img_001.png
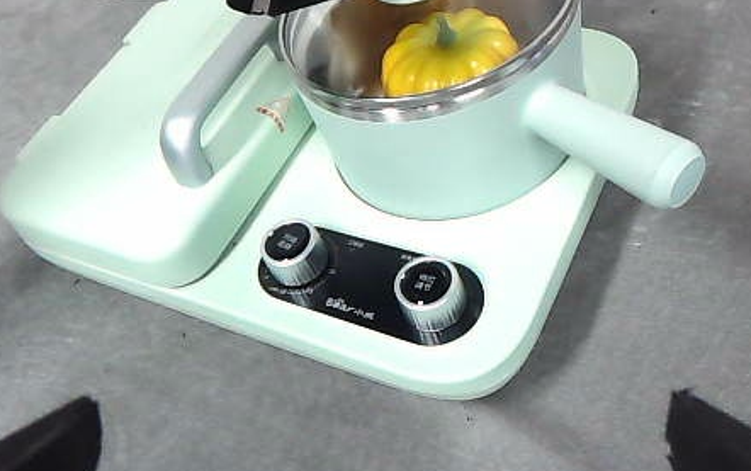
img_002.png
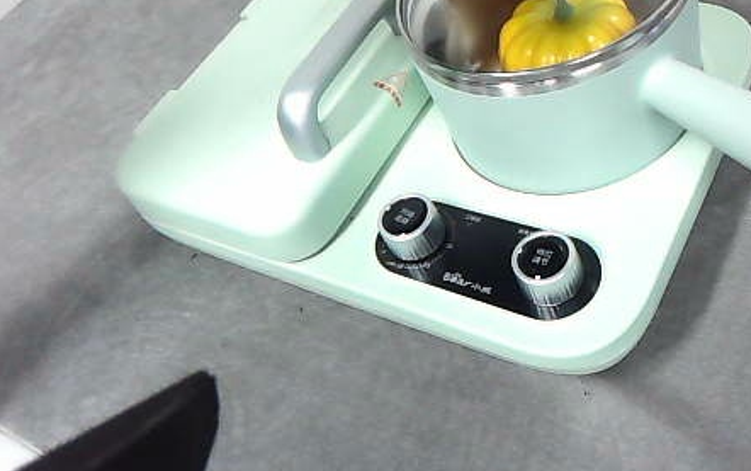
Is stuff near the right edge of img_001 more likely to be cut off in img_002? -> yes
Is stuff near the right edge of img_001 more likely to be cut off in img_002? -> yes
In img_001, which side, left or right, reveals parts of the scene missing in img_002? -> right
